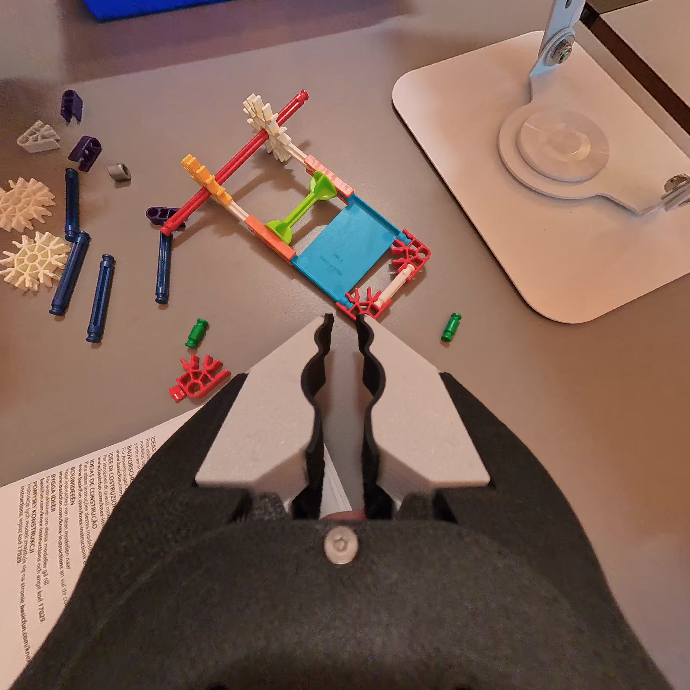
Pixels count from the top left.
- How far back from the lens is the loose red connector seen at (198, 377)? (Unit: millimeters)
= 162
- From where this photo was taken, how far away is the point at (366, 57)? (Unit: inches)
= 9.2
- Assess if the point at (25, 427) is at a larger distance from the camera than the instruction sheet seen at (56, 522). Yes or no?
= Yes.
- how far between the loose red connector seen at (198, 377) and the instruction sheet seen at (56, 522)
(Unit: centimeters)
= 8.5
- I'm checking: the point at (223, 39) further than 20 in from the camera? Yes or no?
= No.
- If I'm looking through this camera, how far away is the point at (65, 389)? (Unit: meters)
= 0.160
